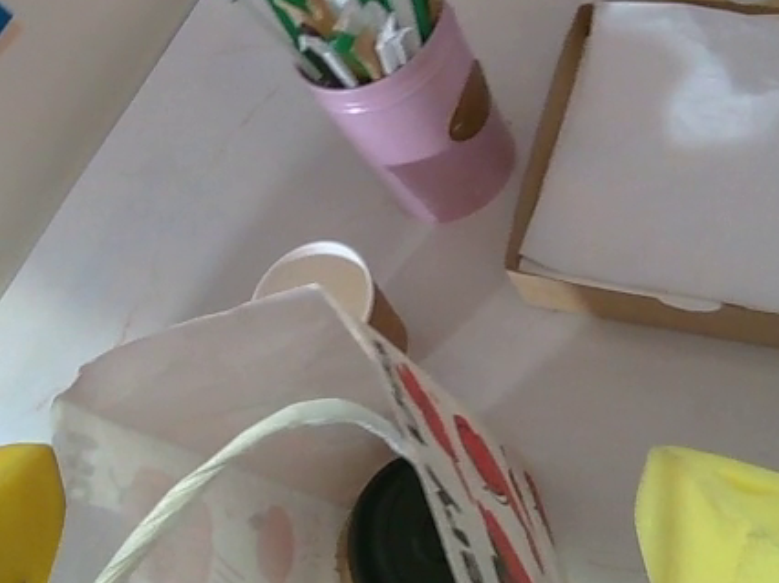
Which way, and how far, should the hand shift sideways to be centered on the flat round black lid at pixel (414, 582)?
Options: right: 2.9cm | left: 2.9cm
right: 2.9cm
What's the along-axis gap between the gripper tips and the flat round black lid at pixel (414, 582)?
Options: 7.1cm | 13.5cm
13.5cm
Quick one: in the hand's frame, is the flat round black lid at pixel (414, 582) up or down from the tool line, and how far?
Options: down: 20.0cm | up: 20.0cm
down: 20.0cm
